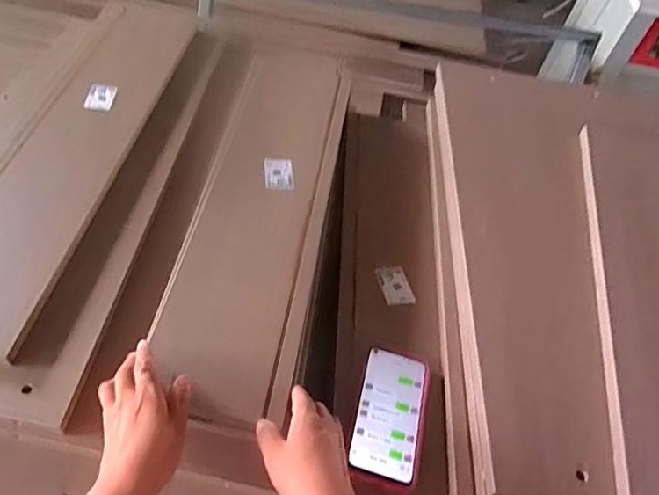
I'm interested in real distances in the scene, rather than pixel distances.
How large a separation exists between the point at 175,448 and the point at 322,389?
209mm

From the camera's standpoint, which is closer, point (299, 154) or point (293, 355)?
point (293, 355)

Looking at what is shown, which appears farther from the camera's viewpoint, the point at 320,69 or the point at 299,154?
the point at 320,69

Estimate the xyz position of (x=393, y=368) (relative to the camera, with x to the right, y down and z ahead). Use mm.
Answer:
(74, 147, 662)

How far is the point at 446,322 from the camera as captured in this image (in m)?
0.733

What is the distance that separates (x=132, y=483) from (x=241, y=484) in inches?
8.61

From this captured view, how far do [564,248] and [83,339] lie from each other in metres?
0.640

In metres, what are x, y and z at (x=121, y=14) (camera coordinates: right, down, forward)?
(-0.394, -0.438, 1.011)

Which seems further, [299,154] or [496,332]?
[299,154]

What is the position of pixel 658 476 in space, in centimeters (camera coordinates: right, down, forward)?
(32.0, 22.8, 57.5)

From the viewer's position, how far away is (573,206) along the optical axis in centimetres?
85.9

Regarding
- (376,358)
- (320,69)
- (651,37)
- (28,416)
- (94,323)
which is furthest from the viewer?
(651,37)

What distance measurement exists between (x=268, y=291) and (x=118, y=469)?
27.7 centimetres

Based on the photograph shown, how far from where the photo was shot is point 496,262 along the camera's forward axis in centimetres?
75.5

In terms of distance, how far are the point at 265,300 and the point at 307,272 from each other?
0.247ft

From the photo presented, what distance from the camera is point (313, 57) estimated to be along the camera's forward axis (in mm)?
1077

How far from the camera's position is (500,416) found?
0.598 meters

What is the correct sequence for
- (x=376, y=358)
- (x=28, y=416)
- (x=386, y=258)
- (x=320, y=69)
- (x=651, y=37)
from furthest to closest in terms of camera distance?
(x=651, y=37) → (x=320, y=69) → (x=386, y=258) → (x=376, y=358) → (x=28, y=416)

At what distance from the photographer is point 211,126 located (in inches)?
34.20

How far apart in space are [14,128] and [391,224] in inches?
22.83

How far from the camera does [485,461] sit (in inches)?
22.83

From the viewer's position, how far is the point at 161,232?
2.341ft

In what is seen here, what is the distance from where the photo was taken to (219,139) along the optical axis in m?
0.852
